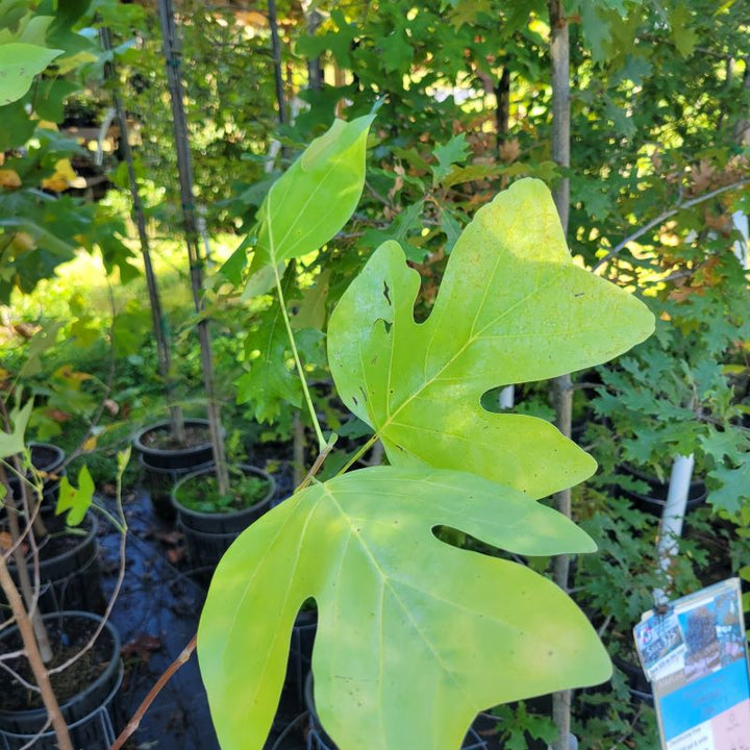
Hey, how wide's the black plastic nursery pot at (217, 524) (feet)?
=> 1.0
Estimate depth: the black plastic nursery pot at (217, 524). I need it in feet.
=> 8.8
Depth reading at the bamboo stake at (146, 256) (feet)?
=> 9.3
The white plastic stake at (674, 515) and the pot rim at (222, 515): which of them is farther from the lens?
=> pot rim
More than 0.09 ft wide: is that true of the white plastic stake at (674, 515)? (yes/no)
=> Yes
